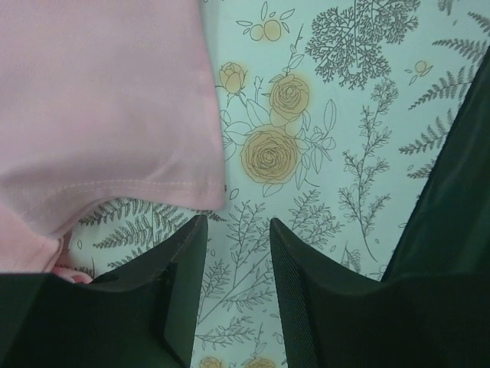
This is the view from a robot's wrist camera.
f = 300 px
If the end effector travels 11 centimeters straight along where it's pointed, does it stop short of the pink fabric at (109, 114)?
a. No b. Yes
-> a.
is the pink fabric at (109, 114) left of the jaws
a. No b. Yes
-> b.
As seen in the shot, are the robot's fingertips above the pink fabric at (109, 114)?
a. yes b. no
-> b.
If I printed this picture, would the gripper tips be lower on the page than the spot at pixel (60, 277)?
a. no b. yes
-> a.
